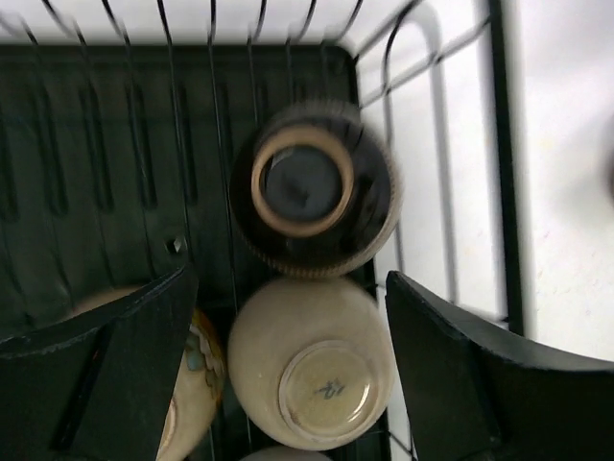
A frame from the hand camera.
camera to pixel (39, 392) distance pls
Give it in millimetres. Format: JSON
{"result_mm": 60}

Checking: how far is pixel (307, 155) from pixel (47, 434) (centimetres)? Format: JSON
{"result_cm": 16.3}

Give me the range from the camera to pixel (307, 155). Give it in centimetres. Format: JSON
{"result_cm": 20.1}

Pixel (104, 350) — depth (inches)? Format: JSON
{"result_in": 3.1}

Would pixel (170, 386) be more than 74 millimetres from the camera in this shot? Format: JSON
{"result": true}

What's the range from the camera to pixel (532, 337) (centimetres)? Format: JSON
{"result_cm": 39.6}

